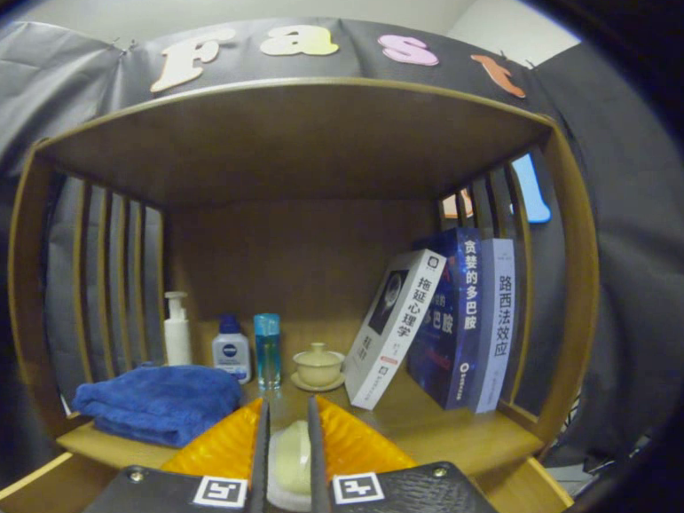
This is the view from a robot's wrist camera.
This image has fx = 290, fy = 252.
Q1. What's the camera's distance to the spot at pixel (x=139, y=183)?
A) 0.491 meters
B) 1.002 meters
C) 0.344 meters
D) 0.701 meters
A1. C) 0.344 meters

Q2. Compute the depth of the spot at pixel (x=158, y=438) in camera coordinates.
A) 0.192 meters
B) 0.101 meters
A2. A) 0.192 meters

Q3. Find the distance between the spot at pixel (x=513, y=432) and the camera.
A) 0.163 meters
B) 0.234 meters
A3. B) 0.234 meters

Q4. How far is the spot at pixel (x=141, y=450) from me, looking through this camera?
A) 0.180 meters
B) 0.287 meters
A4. A) 0.180 meters

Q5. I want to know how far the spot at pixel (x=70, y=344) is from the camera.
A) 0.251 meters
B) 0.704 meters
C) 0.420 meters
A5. C) 0.420 meters

